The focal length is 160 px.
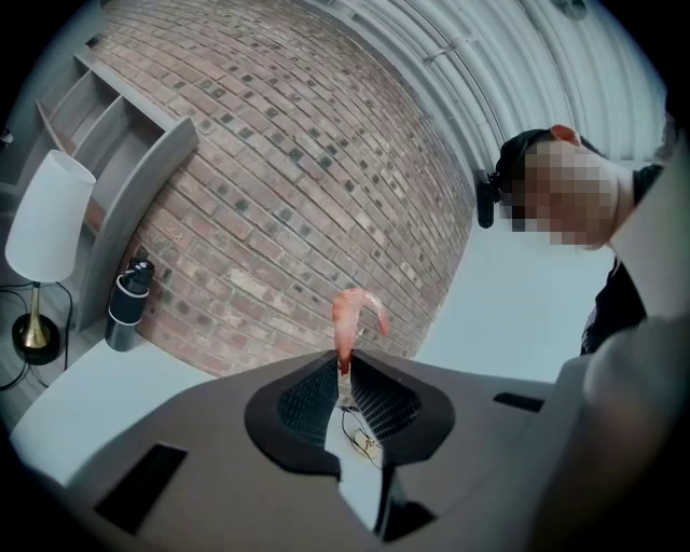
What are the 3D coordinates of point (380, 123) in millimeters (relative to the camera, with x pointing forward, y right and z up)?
(578, 168, 686)

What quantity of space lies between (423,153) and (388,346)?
1.071m

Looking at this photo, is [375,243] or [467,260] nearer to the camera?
[375,243]

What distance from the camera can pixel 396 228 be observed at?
68.8 centimetres

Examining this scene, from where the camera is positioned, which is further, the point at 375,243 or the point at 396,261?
the point at 396,261

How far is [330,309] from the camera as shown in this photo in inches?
23.06

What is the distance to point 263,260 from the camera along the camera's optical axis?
0.454m

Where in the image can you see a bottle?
(127, 304)

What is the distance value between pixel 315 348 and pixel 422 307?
634 mm

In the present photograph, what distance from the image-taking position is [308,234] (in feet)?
1.673

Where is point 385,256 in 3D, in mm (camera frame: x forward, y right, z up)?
(679, 179, 74)

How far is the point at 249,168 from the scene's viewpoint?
39.1 cm

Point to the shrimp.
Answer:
(353,318)

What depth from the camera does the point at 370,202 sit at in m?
0.606

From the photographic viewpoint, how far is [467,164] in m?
1.036

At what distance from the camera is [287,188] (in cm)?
45.4

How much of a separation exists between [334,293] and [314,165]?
0.451 metres

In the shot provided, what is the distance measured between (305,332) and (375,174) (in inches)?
26.53

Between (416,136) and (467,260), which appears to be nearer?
(416,136)
